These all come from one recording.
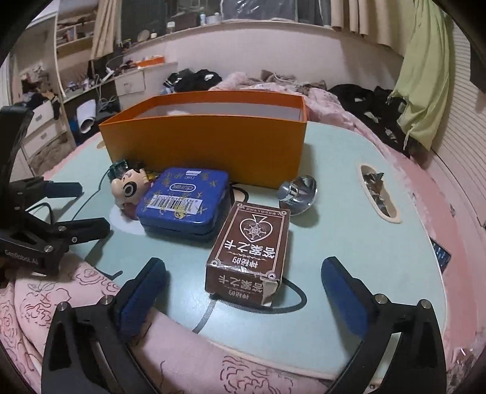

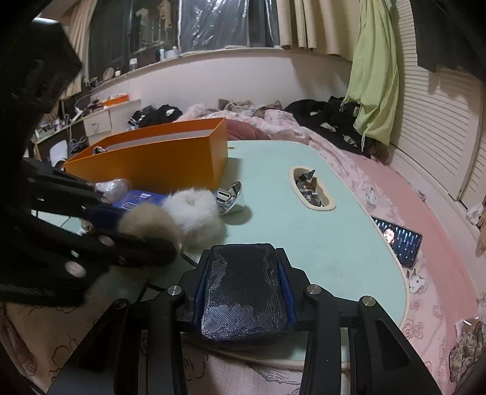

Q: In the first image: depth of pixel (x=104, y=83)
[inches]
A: 44 inches
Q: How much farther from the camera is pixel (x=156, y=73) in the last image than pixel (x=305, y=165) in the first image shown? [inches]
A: 37 inches
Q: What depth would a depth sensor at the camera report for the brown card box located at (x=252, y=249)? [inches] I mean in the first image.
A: 4 inches
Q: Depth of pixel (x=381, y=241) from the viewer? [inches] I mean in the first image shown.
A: 5 inches
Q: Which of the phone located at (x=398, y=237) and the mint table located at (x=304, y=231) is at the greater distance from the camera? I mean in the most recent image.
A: The phone
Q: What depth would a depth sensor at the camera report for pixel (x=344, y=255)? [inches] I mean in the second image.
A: 5 inches
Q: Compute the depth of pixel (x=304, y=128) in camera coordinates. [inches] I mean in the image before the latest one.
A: 5 inches
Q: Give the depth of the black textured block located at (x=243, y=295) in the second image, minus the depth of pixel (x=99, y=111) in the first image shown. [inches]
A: -44 inches
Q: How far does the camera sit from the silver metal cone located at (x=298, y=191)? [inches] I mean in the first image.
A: 5 inches
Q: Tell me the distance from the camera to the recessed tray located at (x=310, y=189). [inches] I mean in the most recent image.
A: 8 inches
